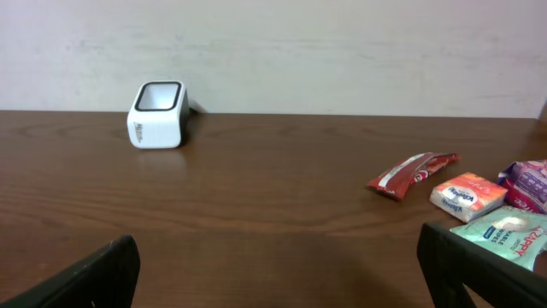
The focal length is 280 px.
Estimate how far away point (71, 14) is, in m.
0.532
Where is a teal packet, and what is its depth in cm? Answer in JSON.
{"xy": [508, 231], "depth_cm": 27.5}
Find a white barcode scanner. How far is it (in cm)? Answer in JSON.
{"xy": [158, 115], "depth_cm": 45.8}
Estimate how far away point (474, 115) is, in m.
0.588
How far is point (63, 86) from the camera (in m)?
0.609
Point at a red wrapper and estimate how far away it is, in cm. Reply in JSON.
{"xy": [413, 170], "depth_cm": 38.1}
